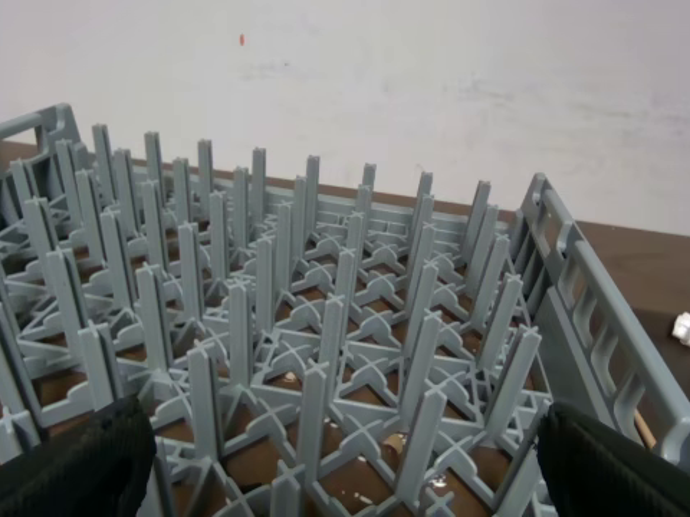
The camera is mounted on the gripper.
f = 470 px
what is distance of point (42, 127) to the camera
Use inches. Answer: 17.4 inches
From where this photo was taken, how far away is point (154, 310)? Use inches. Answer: 10.6 inches
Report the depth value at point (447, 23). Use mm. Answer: 518 millimeters
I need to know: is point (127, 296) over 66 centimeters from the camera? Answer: No
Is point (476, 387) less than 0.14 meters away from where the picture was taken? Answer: No
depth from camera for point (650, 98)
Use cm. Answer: 53.0 centimeters
